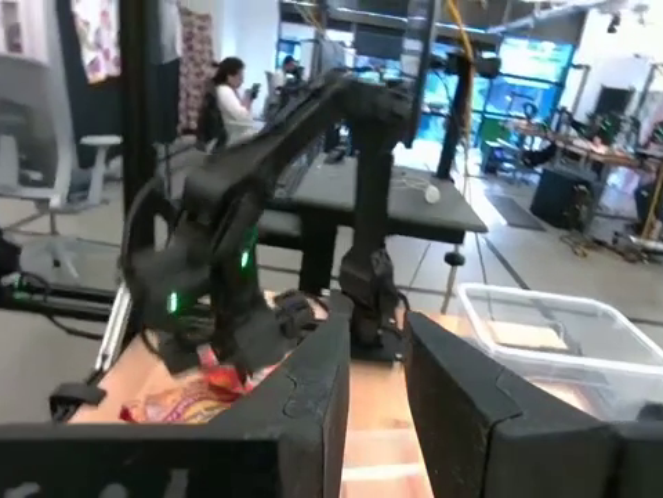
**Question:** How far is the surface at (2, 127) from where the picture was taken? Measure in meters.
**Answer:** About 2.21m from the camera.

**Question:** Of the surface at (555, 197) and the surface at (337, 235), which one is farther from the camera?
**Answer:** The surface at (555, 197), I'd say.

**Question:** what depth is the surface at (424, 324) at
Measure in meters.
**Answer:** Estimated at 0.10m.

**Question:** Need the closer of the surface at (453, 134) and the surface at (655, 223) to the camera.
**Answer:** The surface at (453, 134), it seems.

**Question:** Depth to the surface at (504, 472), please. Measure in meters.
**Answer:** Approximately 0.06m.

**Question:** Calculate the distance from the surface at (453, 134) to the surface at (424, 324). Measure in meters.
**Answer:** Somewhere around 1.36m.

